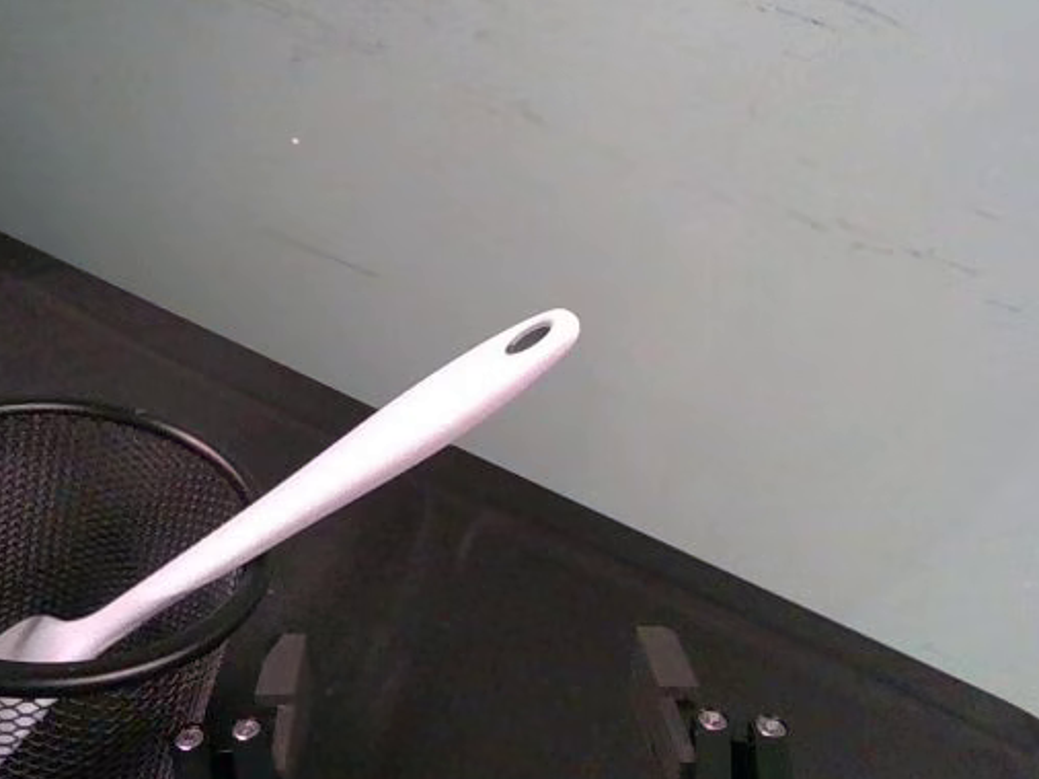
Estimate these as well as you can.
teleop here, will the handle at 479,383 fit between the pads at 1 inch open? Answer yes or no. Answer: yes
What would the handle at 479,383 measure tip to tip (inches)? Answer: 5.2 inches
